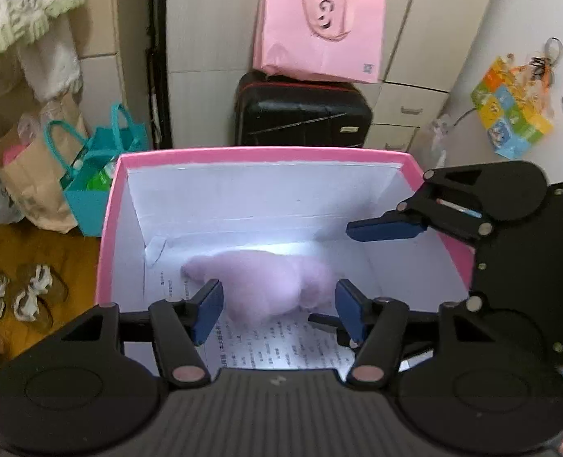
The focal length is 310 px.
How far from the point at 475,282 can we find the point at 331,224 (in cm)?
15.6

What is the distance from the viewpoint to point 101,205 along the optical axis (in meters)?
0.674

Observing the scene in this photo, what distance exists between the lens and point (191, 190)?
198 millimetres

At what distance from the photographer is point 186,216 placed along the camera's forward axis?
0.715ft

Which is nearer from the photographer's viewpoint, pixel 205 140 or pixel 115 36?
pixel 115 36

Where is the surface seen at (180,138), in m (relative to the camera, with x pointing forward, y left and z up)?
(0.936, 0.330, 0.294)

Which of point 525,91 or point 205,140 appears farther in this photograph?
point 205,140

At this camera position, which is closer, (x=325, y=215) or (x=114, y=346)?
(x=114, y=346)

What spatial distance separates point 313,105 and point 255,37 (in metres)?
0.258

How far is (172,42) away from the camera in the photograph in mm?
665

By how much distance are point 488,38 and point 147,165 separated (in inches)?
47.47

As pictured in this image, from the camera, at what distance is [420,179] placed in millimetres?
204

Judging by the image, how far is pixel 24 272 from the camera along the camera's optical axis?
777mm

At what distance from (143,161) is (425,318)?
0.168 metres

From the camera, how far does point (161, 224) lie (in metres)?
0.220

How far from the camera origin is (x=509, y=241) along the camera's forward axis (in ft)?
0.367

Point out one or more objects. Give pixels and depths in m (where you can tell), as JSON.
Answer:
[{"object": "teal bag", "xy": [97, 170], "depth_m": 0.761}, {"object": "brown paper bag", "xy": [35, 183], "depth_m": 0.618}, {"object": "black suitcase", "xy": [301, 113], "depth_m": 0.708}, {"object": "pink bag", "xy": [318, 39], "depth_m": 0.640}, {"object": "lilac plush toy", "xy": [265, 285]}, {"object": "pink box", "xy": [256, 154], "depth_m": 0.188}]

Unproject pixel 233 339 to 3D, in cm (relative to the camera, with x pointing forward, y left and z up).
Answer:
(21.4, 3.5, -8.2)
